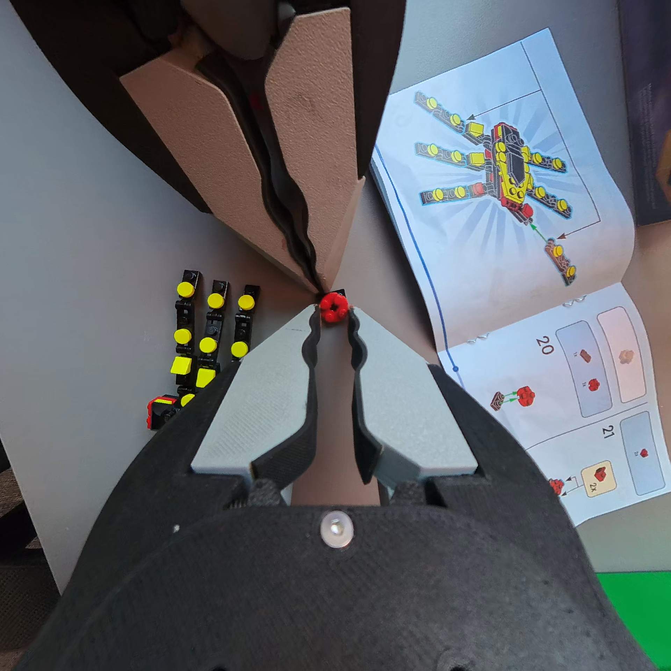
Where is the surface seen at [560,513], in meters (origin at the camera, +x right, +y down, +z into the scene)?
(0.045, 0.035, 0.056)

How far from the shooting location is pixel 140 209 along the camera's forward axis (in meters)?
0.15

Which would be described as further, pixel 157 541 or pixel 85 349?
pixel 85 349

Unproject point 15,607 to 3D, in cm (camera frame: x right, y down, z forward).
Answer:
(-27.3, 23.2, 24.0)

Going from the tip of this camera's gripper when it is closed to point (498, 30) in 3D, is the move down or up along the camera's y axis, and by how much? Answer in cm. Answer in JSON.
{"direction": "up", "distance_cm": 13.3}

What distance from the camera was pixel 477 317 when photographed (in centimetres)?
14.8

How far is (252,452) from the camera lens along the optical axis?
0.219ft

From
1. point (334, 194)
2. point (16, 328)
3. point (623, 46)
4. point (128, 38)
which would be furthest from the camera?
point (16, 328)

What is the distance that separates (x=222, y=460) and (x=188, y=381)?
0.11 m

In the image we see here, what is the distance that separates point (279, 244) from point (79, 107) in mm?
137

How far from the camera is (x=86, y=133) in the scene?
14.7 cm

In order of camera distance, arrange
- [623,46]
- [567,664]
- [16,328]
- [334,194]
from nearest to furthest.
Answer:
[567,664]
[334,194]
[623,46]
[16,328]

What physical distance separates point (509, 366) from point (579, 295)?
0.05 m

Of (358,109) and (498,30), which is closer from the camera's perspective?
(358,109)

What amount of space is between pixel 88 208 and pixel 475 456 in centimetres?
21.2

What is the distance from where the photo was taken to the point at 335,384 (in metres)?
0.16

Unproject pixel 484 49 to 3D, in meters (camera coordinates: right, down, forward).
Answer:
(0.073, -0.139, 0.137)

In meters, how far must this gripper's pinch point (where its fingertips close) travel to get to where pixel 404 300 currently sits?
0.04

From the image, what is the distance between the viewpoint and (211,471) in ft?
0.21

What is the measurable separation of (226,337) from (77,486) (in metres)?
0.14

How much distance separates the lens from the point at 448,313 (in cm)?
14.5

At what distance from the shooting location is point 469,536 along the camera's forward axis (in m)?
0.05

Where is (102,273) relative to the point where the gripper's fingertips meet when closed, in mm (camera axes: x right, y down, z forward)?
(-130, -21, 5)

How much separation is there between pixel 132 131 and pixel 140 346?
0.384ft

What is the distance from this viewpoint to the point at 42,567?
23.8 cm

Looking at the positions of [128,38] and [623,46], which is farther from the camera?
[623,46]

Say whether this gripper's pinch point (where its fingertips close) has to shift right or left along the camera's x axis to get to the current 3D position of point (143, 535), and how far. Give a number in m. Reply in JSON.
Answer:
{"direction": "left", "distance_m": 0.035}
